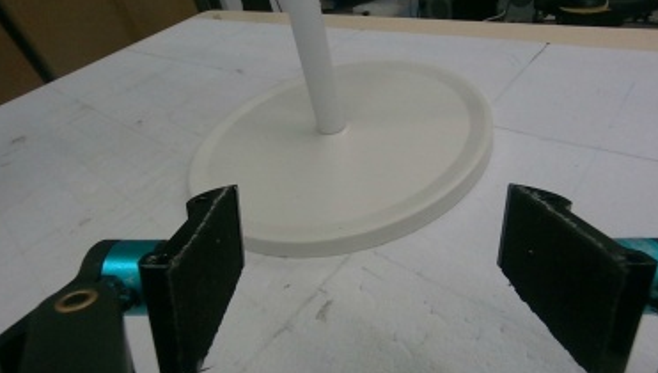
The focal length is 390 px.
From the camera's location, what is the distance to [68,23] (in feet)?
4.269

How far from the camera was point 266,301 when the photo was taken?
0.182m

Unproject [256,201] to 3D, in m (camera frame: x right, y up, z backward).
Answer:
(-0.042, -0.009, -0.226)

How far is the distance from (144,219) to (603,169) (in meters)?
0.273

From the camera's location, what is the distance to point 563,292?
0.252 feet

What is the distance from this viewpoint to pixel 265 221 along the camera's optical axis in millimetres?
210

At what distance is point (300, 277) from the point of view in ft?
0.619

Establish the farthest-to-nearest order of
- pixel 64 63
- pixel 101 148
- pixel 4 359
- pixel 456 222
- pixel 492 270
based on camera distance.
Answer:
pixel 64 63, pixel 101 148, pixel 456 222, pixel 492 270, pixel 4 359

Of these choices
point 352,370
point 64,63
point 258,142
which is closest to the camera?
point 352,370

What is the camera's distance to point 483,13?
1623 millimetres

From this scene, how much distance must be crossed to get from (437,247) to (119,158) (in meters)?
0.279

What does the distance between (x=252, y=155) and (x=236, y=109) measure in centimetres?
7.9

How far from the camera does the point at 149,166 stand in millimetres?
310

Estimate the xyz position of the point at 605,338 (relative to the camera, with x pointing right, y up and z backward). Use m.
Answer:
(0.049, -0.027, -0.067)

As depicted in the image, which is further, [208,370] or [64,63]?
[64,63]

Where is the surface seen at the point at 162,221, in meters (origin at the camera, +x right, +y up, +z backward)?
(-0.108, -0.022, -0.249)

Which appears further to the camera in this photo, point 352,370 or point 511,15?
point 511,15

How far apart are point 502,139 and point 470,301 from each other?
11.9cm

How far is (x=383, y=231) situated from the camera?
7.48 inches

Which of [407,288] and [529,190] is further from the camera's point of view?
[407,288]

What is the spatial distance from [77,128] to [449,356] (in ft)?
1.405

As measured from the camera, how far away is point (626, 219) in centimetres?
17.3

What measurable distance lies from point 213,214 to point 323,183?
0.141 m
